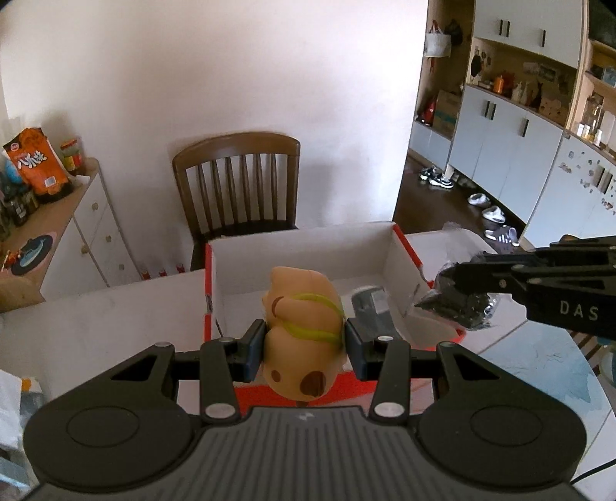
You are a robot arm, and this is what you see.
**I need to know if the toy dog at <302, 332> is closer than 81 millimeters to the camera. Reply YES or NO.**
NO

**Which is closer to where the photo was taken from, the point at <464, 164> or the point at <391, 130>?**
the point at <391, 130>

**Please report the distance between the lens and the point at <467, 180>.**
~2188 millimeters

**Camera-to-point at <285, 290> range?**
~125 millimeters

**Who is nearer to the camera, the point at <398, 202> or the point at <183, 300>?**
the point at <183, 300>

**How far is it from the point at <408, 133> over to the point at <391, 130>?**
~92 millimeters

**Checking: how far is the point at <408, 133> from my camera right now?**
~1099 millimeters

